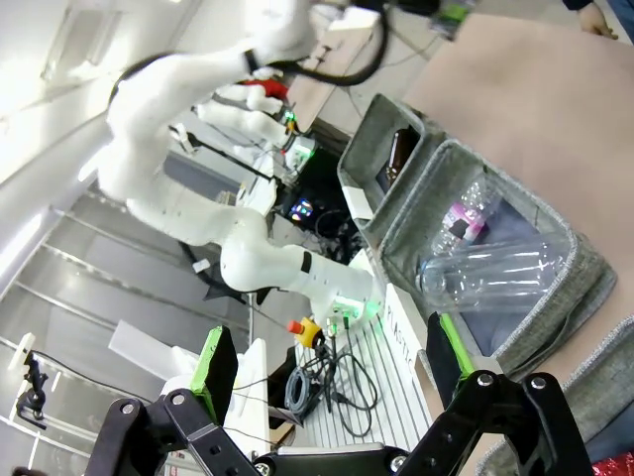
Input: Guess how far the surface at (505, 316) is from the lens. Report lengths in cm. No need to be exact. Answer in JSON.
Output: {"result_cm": 44}
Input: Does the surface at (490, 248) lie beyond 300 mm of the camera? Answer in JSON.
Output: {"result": true}
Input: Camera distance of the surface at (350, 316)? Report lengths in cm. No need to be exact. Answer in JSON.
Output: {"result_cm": 90}
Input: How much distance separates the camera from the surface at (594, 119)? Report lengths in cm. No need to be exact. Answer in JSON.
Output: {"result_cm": 38}
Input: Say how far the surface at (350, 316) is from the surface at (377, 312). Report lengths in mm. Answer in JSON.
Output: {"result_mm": 123}
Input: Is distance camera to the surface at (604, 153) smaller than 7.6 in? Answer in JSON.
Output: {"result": false}
